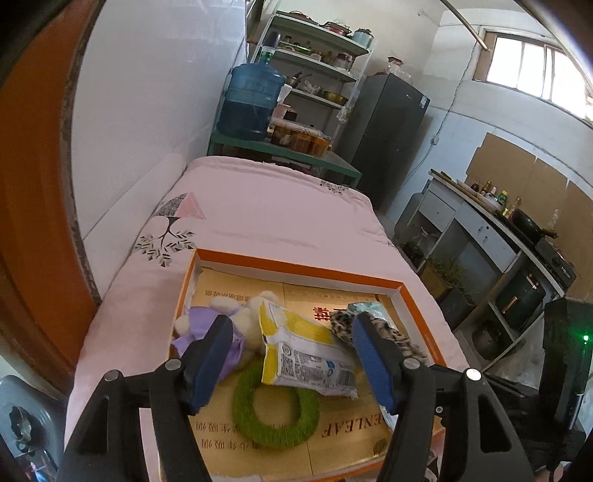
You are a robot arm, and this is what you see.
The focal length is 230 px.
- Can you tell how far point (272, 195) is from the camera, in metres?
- Somewhere near 0.489 m.
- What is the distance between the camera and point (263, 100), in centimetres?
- That's 88.6 cm.
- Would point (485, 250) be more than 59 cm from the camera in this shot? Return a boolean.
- True
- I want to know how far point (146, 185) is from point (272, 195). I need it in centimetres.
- Looks like 27.1 cm.
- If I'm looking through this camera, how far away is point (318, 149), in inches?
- It's about 42.6 in away.
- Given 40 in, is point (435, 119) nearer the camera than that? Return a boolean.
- False
